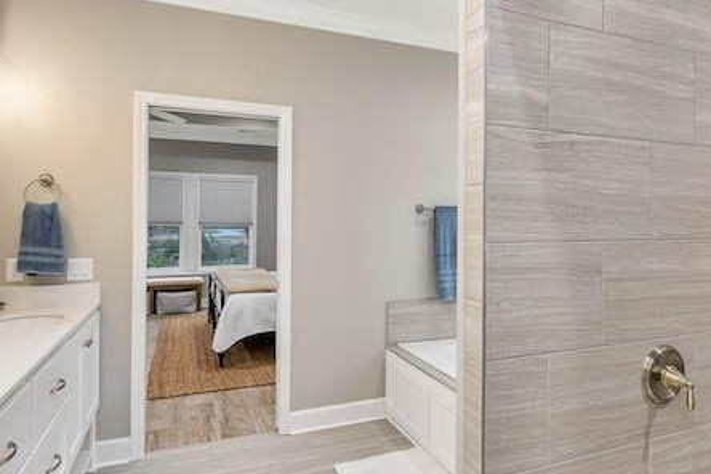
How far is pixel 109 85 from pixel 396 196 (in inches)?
74.2

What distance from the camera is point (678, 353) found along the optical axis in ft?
3.98

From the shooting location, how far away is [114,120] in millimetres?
2563

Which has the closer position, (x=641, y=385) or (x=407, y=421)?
(x=641, y=385)

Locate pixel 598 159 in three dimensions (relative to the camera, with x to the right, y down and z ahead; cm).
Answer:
(62, -20, 113)

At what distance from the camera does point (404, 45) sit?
3.20 m

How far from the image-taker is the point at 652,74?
1.21m

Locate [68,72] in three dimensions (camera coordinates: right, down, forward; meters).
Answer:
(-1.58, -0.90, 2.49)

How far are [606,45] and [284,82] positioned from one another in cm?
213

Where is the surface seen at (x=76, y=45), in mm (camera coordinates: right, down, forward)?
(-1546, -1054, 2511)

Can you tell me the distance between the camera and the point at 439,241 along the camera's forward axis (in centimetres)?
322

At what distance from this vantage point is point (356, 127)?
3.08 meters

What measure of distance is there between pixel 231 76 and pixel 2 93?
3.91ft

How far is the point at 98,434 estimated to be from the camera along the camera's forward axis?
2.50 metres

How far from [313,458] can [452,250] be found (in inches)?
65.6

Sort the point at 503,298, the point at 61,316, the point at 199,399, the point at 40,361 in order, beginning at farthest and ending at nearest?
the point at 199,399, the point at 61,316, the point at 40,361, the point at 503,298

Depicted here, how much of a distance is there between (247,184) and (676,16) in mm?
6826

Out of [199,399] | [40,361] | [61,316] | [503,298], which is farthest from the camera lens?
[199,399]

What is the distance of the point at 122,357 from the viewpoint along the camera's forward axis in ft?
8.44

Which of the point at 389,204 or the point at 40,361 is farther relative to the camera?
the point at 389,204

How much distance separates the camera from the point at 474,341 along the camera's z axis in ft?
3.37

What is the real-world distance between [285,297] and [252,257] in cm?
475

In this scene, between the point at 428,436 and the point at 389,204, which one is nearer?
the point at 428,436
